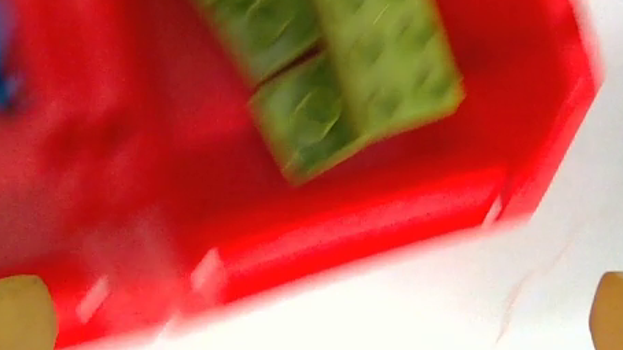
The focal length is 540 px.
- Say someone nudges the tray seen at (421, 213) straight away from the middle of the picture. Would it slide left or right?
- Right
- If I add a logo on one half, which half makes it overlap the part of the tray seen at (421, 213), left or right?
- Right
